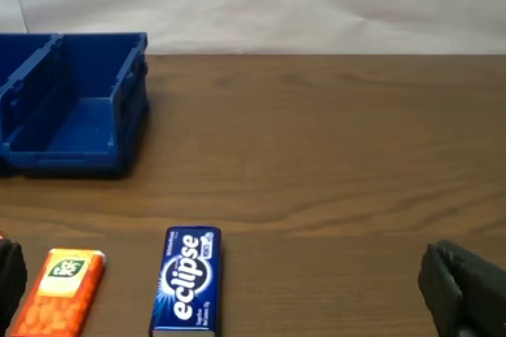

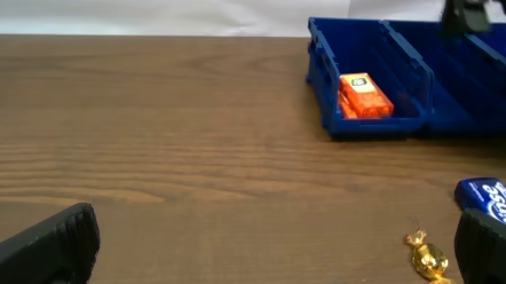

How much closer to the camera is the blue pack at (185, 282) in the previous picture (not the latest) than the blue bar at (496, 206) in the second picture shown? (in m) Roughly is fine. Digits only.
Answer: 0.04
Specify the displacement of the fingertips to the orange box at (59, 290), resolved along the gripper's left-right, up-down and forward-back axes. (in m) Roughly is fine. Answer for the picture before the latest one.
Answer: left 0.11, down 0.15, forward 0.10
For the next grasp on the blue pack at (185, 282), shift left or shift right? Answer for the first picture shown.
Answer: left
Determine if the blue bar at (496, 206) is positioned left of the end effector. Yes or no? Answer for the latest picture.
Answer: no
